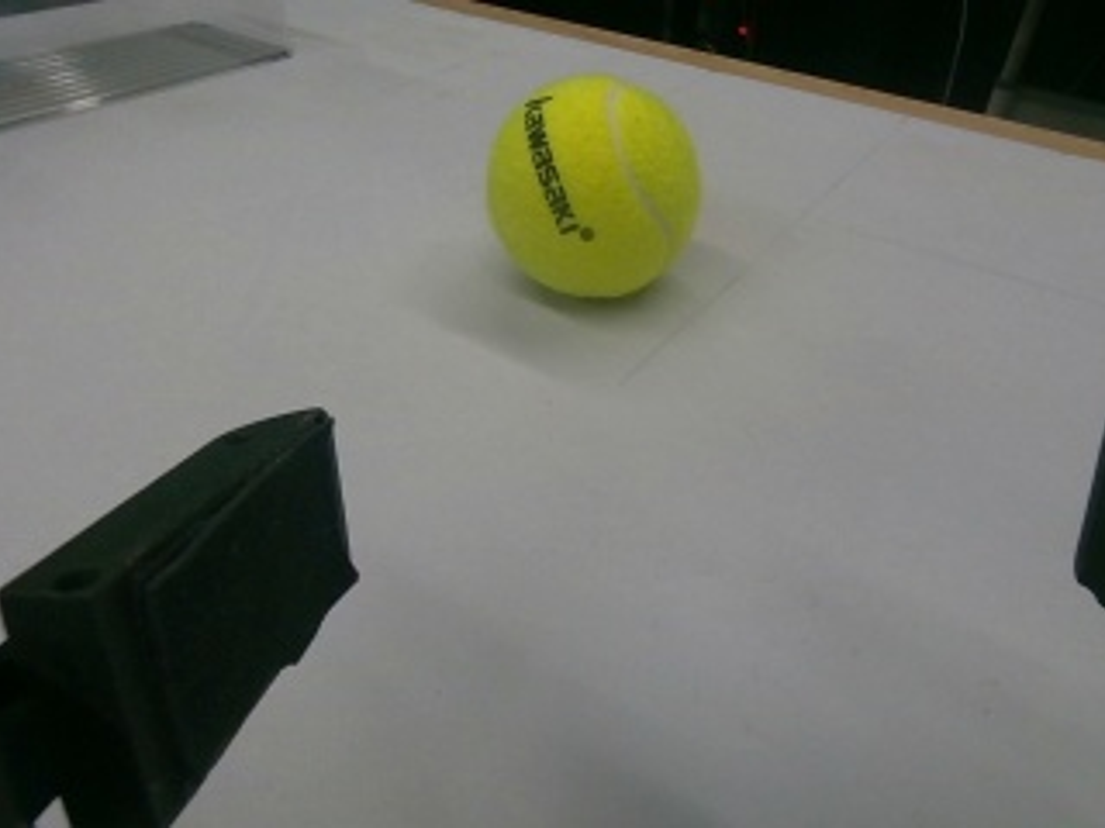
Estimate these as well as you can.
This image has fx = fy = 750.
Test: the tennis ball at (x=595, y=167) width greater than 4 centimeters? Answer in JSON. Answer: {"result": true}
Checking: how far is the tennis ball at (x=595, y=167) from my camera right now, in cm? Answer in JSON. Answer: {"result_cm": 19.9}
